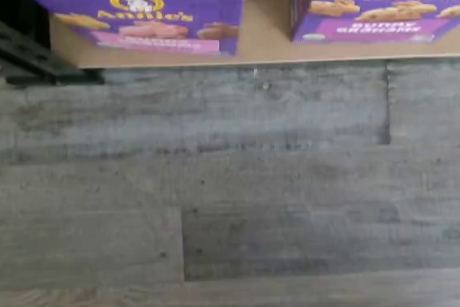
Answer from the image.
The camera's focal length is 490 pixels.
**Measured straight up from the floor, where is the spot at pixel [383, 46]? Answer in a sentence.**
The spot at pixel [383, 46] is 7.3 centimetres above the floor.

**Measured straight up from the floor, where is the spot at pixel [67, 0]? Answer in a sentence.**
Measured up from the floor, the spot at pixel [67, 0] is at 24.2 centimetres.

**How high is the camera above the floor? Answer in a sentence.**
The camera is 55.8 centimetres above the floor.

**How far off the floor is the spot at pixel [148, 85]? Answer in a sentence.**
Measured up from the floor, the spot at pixel [148, 85] is at 0.0 centimetres.

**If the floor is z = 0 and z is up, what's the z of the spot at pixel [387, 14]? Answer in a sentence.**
The spot at pixel [387, 14] is 16.9 centimetres above the floor.

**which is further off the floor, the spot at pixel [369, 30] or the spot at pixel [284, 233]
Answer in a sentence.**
The one that's higher is the spot at pixel [369, 30].

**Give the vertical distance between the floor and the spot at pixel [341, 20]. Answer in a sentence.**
Relative to the floor, the height of the spot at pixel [341, 20] is 15.3 centimetres.

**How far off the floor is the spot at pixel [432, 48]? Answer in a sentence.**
Relative to the floor, the height of the spot at pixel [432, 48] is 6.8 centimetres.

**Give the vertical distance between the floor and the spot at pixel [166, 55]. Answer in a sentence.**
The spot at pixel [166, 55] is 8.1 centimetres above the floor.

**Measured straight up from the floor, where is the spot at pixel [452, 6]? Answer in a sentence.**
The spot at pixel [452, 6] is 18.7 centimetres above the floor.

